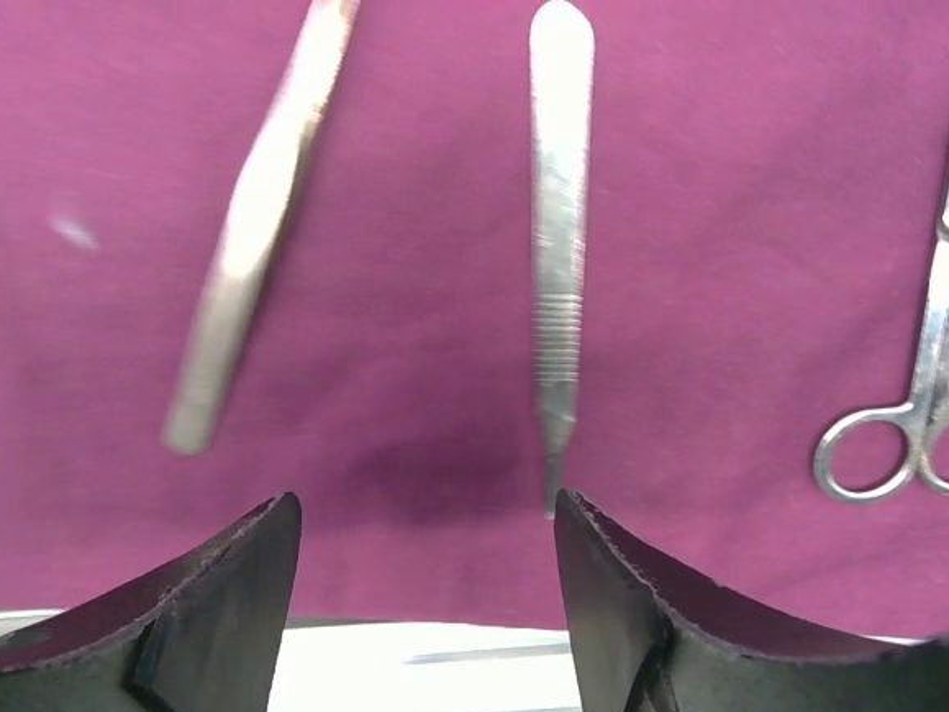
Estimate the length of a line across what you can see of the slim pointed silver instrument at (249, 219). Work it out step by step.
Physical size ≈ 1.3 cm
Opposite edges: (229, 213), (280, 230)
Size in the image = √((280 - 229)² + (230 - 213)²) = 54 px
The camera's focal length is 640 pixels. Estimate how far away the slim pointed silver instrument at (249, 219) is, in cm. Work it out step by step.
Depth = focal length · physical size / size in the image = 640 · 1.3 / 54 = 15.4 cm
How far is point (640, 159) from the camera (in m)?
0.144
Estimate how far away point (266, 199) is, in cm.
14.7
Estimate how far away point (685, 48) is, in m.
0.135
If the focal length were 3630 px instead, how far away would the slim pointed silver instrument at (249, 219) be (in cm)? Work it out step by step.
Depth = focal length · physical size / size in the image = 3630 · 1.3 / 54 = 87.4 cm
